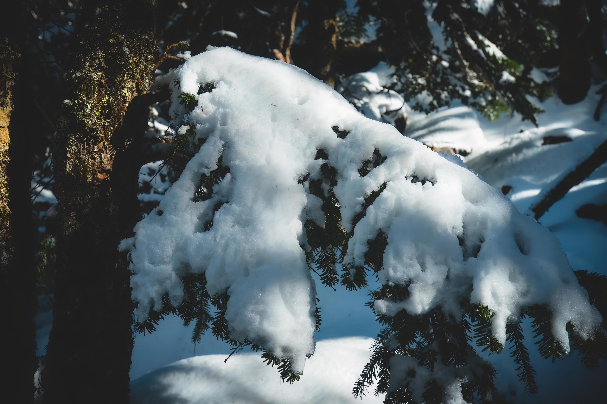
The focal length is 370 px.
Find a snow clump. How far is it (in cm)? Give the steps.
Position in the image: (281, 200)
Opposite edges: (183, 174), (594, 309)
Span in the image = √((594 − 183)² + (309 − 174)²) = 433 px
Physical span ≈ 79.6 cm
Depth = focal length × physical span ÷ span in the image = 370 × 79.6 ÷ 433 = 68.0 cm
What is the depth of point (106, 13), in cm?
86.0
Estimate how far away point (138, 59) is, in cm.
86.8
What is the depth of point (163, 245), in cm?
70.2
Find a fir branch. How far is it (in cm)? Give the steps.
Position in the image: (521, 357)
Opposite edges: (510, 322), (532, 395)
Span in the image = √((532 − 510)² + (395 − 322)²) = 76 px
Physical span ≈ 13.7 cm
Depth = focal length × physical span ÷ span in the image = 370 × 13.7 ÷ 76 = 66.7 cm
